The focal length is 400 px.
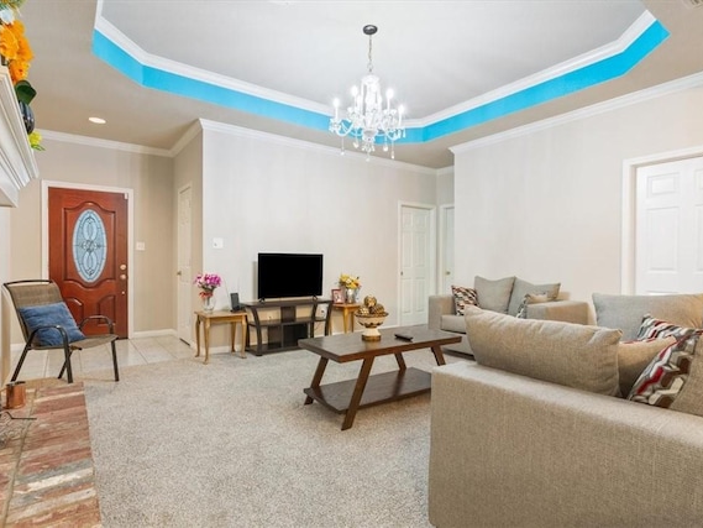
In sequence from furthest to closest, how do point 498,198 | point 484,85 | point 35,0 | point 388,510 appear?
1. point 498,198
2. point 484,85
3. point 35,0
4. point 388,510

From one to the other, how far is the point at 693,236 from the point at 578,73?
1.77 m

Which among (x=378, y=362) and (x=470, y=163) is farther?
(x=470, y=163)

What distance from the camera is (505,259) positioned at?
16.7 ft

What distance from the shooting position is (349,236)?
5.78m

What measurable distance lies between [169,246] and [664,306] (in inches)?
219

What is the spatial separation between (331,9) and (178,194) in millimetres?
3485

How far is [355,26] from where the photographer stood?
10.2ft

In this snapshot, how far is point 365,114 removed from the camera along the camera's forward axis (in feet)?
11.5

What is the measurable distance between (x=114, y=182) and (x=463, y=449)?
5.44 m

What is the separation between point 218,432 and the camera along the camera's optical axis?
2.48 m

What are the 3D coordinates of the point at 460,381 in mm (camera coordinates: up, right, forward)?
(-431, 398, 1496)

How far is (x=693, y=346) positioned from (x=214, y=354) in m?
4.27

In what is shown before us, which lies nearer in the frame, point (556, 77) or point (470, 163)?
point (556, 77)

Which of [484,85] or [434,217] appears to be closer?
[484,85]

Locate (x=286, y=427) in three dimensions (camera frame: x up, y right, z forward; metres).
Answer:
(-1.04, -0.42, 2.56)

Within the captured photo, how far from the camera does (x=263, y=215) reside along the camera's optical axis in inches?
195

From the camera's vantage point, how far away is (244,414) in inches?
109

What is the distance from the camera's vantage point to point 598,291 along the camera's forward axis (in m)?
4.22

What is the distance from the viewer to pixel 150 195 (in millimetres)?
5480

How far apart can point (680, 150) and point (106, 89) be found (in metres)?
5.15

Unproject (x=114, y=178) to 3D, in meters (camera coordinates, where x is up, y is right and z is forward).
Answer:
(1.13, -3.14, 5.21)

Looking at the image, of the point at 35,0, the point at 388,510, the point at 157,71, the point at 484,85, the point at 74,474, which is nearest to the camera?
the point at 74,474
